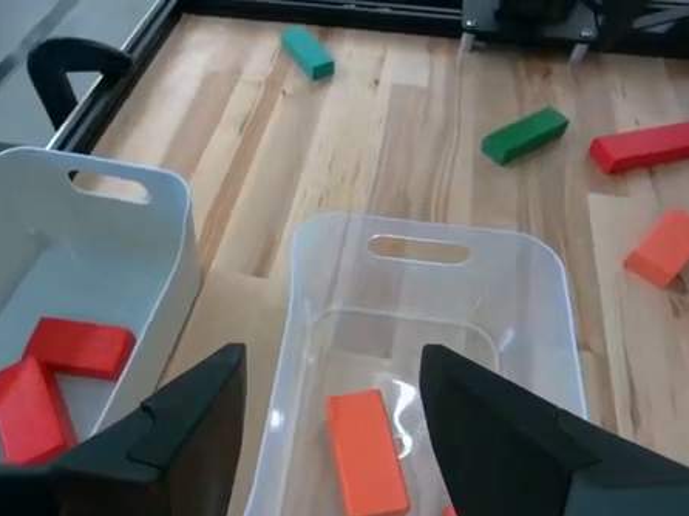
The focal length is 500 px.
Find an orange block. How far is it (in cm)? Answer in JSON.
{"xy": [371, 473], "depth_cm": 24.2}
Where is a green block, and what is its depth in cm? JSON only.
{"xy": [532, 132], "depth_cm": 40.8}
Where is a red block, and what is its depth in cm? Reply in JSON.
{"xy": [680, 141], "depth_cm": 39.7}
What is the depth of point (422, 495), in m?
0.27
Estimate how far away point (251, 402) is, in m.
0.30
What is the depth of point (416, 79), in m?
0.47
